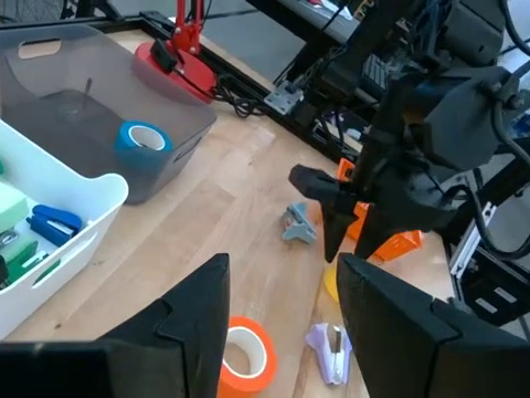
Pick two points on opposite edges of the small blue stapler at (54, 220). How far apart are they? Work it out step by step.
Actual size ≈ 2.5 cm
Edge pixels: (45, 237), (61, 210)
Apparent size = √((61 − 45)² + (237 − 210)²) = 31 px
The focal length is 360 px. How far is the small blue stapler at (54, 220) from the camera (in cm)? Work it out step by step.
Depth = focal length × actual size / apparent size = 360 × 2.5 / 31 = 29.0 cm
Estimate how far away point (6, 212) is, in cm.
23.0
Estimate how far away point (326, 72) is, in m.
0.61
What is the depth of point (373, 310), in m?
0.08
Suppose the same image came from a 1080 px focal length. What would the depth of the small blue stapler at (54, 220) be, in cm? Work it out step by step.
Depth = focal length × actual size / apparent size = 1080 × 2.5 / 31 = 87.1 cm
